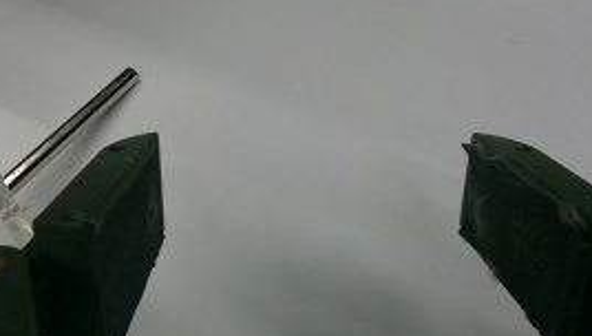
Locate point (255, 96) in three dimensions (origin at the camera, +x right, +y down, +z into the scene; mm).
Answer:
(-14, -25, 163)

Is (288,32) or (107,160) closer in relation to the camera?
(107,160)

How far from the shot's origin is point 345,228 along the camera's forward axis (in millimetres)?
138

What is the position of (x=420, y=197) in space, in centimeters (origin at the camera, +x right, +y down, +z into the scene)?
(3.6, 0.8, 14.3)

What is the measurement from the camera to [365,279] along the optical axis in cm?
13.1

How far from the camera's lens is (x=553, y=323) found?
0.08 metres

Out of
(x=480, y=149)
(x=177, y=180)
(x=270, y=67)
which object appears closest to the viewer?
(x=480, y=149)

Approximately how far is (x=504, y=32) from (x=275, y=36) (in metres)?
0.08

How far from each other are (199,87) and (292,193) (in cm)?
5.3

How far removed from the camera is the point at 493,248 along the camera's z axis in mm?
92

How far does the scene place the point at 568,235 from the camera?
7.2 cm

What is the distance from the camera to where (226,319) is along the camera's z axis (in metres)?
0.13

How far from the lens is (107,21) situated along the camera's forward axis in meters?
0.18

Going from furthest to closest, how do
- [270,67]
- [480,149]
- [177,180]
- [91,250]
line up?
1. [270,67]
2. [177,180]
3. [480,149]
4. [91,250]

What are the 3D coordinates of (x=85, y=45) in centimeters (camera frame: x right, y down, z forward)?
(-8.1, -4.7, 17.8)

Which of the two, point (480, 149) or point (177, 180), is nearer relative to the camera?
point (480, 149)

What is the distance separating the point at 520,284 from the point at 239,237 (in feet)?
0.25

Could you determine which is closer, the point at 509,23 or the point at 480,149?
the point at 480,149

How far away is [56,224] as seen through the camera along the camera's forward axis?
65 mm

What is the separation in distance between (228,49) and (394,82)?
0.201 feet

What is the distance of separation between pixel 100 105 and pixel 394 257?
107mm

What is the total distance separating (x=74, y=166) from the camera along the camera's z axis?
0.15m

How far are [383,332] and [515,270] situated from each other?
48 millimetres
